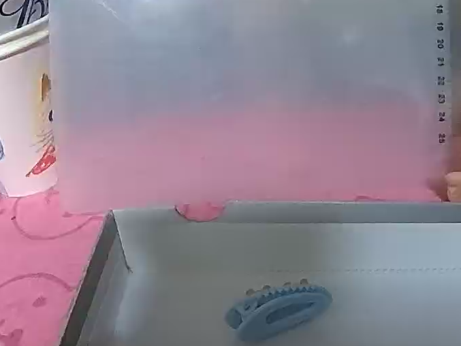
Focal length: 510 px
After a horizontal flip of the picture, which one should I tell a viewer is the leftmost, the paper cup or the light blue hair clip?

The light blue hair clip.

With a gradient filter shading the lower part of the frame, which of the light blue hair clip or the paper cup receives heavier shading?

The light blue hair clip.

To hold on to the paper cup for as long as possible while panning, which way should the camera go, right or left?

Left.

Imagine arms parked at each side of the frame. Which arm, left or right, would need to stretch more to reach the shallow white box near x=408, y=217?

Left.

